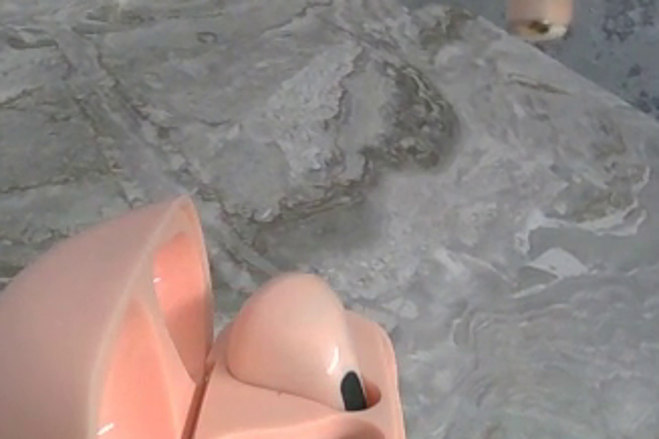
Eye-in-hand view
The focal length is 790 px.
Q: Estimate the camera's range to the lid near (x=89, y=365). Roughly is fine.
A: about 6 centimeters
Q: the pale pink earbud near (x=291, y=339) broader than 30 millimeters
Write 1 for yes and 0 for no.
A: 0
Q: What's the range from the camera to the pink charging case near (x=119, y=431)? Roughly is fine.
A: about 6 centimeters
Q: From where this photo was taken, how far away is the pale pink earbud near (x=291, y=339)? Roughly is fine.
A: about 8 centimeters
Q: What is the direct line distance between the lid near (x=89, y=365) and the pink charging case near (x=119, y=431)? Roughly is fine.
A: about 1 centimeter
